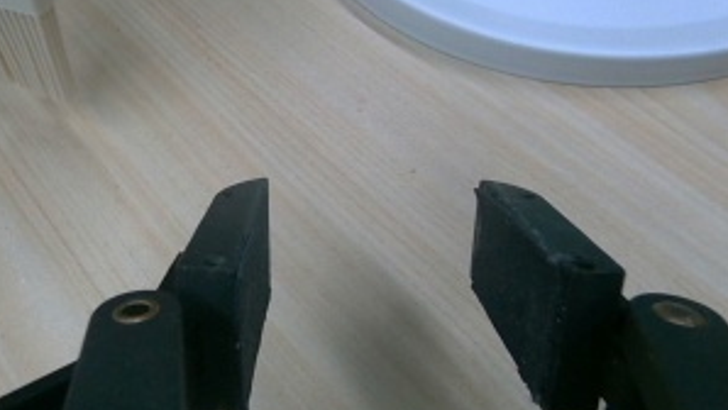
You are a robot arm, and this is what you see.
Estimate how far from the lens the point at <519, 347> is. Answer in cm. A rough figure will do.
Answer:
Approx. 9 cm.
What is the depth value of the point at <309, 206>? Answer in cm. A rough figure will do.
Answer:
Approx. 15 cm.
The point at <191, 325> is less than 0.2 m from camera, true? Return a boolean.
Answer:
True
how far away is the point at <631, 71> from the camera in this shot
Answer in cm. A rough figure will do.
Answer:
Approx. 15 cm.
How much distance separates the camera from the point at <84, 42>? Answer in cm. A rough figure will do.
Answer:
Approx. 17 cm.
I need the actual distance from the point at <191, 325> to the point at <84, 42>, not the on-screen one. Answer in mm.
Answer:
Approx. 146 mm.
